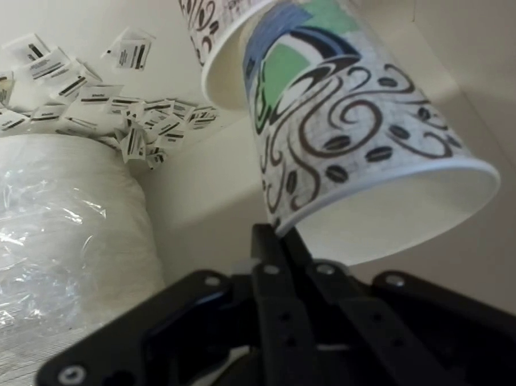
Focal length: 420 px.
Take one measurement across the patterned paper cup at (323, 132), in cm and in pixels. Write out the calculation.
Physical span ≈ 12.0 cm
Opposite edges: (246, 48), (423, 241)
Apparent span = sqrt((423 - 246)^2 + (241 - 48)^2) = 262 px
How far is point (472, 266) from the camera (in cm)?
39.4
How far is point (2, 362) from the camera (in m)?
0.284
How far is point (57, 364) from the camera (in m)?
0.088
